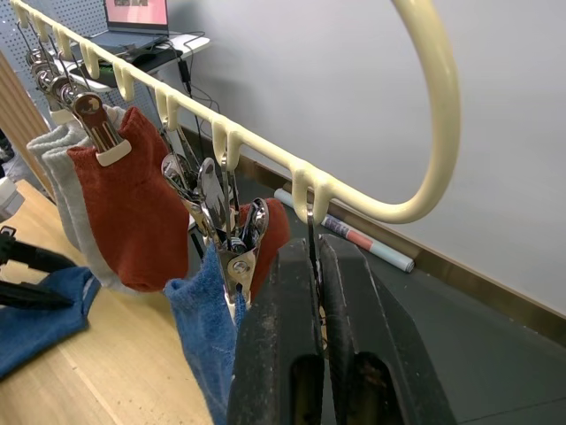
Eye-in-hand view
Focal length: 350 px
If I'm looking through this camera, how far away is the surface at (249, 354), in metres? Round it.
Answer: 0.06 m
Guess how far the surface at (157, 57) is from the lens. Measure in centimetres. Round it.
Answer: 101 cm
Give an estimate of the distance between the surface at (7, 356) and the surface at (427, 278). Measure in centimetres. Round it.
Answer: 109 cm
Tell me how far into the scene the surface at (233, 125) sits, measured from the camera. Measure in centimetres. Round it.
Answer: 11 cm
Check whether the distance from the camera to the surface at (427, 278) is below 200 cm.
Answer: yes
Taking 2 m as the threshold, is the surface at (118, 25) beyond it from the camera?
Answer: no
